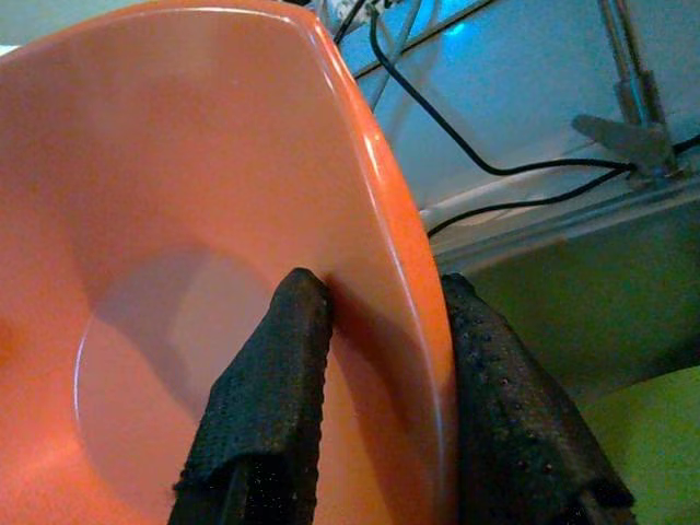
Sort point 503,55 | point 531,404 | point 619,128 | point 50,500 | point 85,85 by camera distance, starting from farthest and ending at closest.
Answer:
1. point 503,55
2. point 619,128
3. point 50,500
4. point 85,85
5. point 531,404

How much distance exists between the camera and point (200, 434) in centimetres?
6.2

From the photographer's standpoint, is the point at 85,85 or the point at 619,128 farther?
the point at 619,128

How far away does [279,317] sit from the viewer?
0.256 feet

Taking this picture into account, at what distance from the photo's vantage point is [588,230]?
36.4cm

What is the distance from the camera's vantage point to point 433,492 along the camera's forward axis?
2.71 inches

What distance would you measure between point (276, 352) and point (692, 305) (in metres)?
0.405

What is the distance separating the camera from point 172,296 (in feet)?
0.489

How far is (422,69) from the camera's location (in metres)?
0.436

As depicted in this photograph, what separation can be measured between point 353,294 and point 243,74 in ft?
0.188

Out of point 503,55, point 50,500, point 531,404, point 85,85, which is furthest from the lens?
point 503,55

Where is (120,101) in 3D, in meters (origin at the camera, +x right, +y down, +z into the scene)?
(-0.063, -0.043, 0.120)

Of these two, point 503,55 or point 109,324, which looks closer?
point 109,324

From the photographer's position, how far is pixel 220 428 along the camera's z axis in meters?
0.061

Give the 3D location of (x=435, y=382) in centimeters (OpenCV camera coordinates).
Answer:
(1.3, 2.0, 6.9)

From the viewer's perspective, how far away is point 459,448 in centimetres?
6.8

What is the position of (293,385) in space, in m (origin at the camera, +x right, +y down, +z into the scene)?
(-0.008, 0.019, 0.064)

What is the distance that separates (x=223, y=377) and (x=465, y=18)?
43.4cm

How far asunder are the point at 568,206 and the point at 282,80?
0.389 metres

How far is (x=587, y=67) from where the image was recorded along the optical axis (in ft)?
1.281

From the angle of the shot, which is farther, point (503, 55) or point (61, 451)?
point (503, 55)

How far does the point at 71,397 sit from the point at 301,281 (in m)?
0.126

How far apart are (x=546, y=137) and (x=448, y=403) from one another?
42.4 cm
